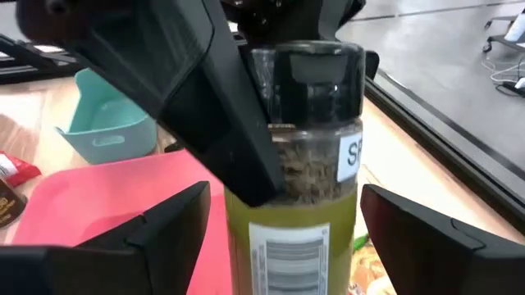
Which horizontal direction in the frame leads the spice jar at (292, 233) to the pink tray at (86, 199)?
left

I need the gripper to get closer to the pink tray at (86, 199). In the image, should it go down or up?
down

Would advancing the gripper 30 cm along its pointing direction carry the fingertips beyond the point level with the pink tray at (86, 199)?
yes

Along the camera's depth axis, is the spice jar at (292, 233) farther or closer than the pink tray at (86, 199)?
closer

